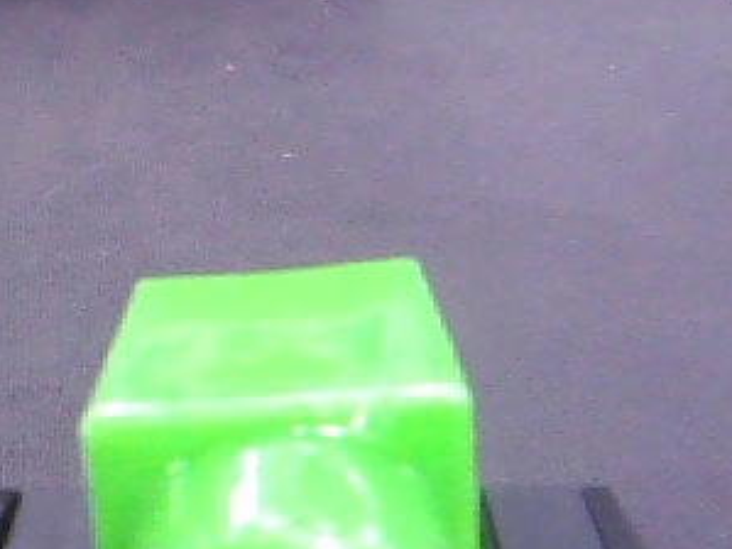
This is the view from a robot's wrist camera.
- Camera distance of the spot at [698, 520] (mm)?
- 548 millimetres
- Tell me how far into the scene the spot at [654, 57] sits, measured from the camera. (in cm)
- 87.4 centimetres
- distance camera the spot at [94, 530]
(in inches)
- 4.0 inches
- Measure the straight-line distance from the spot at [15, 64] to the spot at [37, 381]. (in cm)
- 32.2 centimetres
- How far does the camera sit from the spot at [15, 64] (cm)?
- 83.1 centimetres
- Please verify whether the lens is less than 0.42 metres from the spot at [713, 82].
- no
